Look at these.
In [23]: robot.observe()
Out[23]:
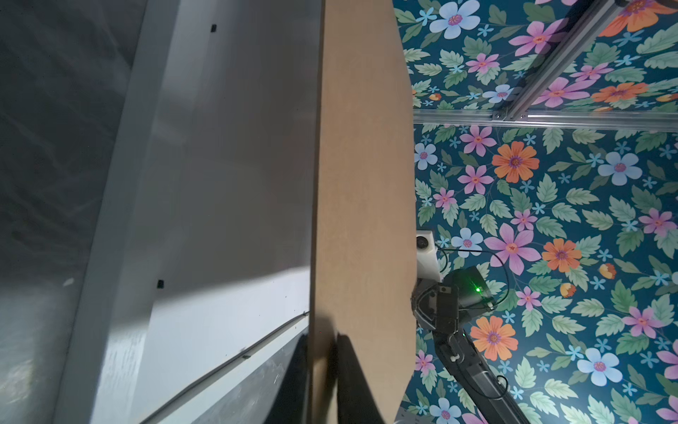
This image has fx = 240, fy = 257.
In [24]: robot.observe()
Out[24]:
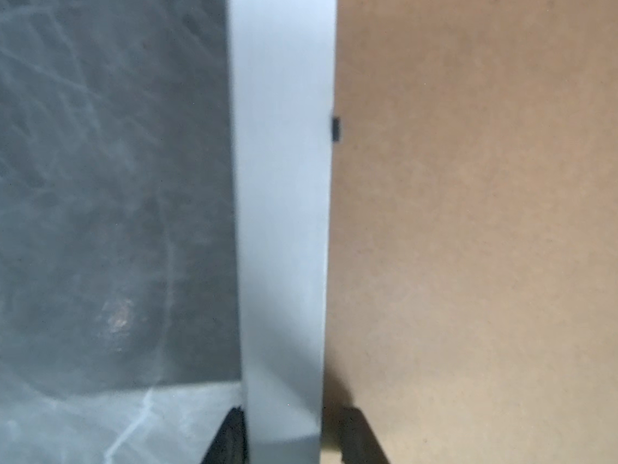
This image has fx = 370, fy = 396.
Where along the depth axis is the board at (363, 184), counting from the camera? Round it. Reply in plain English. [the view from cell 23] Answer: The board at (363, 184) is at a depth of 13 centimeters.
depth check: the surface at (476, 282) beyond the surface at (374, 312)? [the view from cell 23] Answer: Yep
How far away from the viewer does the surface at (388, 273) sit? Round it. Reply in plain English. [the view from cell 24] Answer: The picture puts the surface at (388, 273) at a depth of 9 centimeters.
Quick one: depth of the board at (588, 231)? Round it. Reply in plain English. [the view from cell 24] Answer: The picture puts the board at (588, 231) at a depth of 9 centimeters.
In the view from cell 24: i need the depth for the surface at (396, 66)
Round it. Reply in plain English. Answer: The surface at (396, 66) appears at a camera distance of 7 centimeters.
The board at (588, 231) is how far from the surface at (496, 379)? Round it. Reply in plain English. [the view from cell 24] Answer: The actual distance between the surface at (496, 379) and the board at (588, 231) is close to 4 centimeters.
